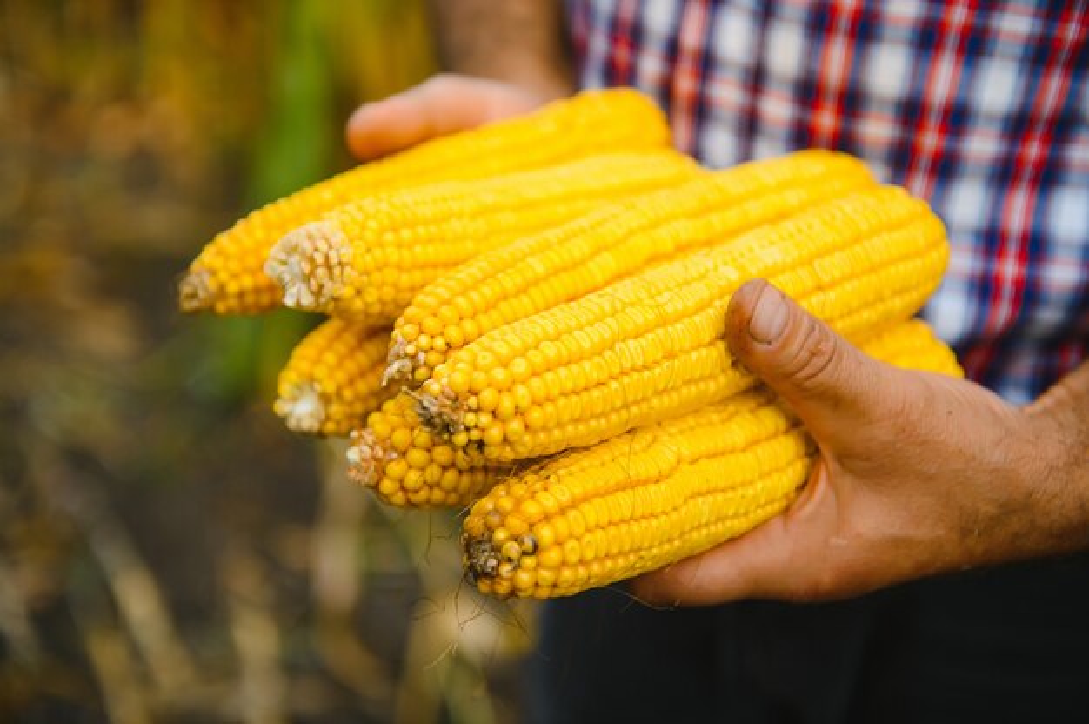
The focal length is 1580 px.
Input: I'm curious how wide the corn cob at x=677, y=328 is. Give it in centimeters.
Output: About 4.6 centimeters, judging by the image.
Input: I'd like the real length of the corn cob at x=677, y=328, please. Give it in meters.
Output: Roughly 0.180 meters at its longest.
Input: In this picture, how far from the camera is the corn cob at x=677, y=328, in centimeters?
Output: The corn cob at x=677, y=328 sits about 52.0 centimeters away.
